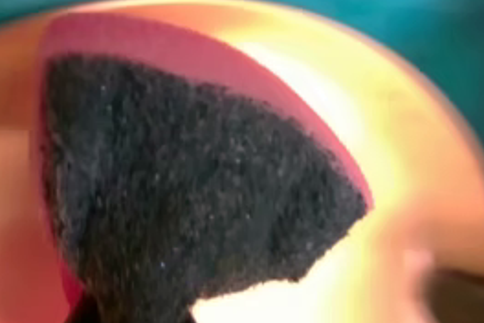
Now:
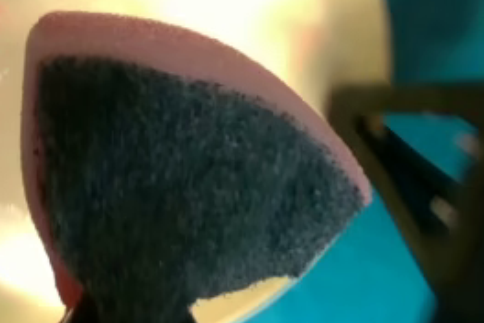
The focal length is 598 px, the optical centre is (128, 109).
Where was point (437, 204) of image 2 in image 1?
moved
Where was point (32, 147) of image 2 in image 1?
on the gripper
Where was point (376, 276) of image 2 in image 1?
out of view
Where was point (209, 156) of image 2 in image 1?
moved
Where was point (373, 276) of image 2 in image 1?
out of view
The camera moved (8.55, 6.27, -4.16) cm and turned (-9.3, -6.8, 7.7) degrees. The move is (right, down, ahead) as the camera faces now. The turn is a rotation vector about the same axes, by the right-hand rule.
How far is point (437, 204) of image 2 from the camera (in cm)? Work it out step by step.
Same point in image 1: it moved, so can't triangulate
Depth ≈ 18.9 cm
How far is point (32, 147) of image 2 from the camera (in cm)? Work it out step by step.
Same point in image 1: it moves with the camera, so can't triangulate
Depth ≈ 8.2 cm
